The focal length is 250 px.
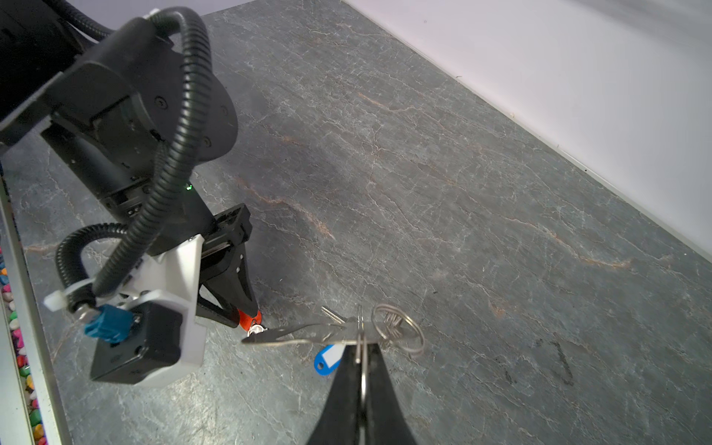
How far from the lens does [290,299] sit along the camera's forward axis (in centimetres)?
29.4

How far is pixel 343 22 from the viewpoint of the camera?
0.597 m

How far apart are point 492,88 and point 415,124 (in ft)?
0.628

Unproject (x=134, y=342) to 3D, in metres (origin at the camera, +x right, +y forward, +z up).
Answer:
(-0.120, 0.133, -0.064)

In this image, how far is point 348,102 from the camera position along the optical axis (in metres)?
0.463

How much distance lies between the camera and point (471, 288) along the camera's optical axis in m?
0.316

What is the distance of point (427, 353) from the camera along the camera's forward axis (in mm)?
278

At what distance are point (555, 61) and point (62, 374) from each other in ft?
2.445

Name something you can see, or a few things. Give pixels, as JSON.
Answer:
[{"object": "keyring", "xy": [326, 361]}]

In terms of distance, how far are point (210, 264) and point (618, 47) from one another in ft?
1.898

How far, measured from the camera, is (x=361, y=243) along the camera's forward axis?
1.097 ft

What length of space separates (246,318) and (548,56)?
22.87 inches

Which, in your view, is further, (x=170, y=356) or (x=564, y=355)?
(x=564, y=355)

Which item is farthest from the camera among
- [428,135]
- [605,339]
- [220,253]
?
[428,135]

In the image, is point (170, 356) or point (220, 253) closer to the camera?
point (170, 356)

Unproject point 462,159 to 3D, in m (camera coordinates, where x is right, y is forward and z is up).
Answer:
(0.172, 0.418, 0.085)

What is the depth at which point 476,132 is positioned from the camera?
1.480ft

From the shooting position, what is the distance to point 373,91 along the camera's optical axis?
1.589 ft
